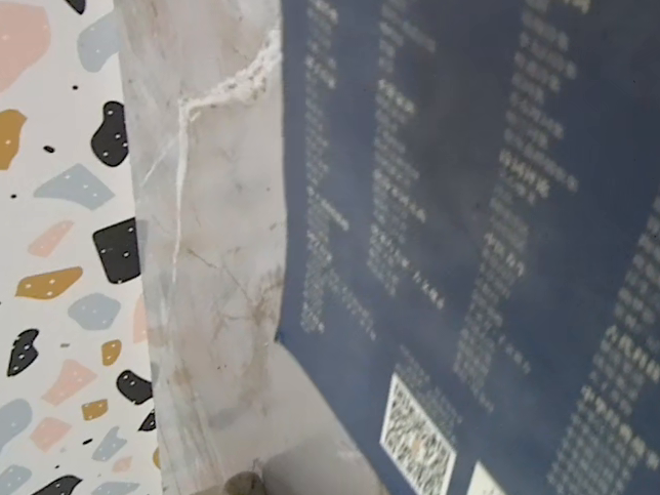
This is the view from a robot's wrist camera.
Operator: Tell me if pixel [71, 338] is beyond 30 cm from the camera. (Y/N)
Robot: Y
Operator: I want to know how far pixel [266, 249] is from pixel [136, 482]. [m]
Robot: ~0.542 m
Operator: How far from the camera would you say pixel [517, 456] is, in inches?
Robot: 6.6 in, roughly.
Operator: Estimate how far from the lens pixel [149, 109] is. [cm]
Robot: I'd say 42.5 cm.
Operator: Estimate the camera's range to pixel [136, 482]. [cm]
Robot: 78.2 cm from the camera.
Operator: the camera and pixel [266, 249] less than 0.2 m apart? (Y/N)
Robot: N
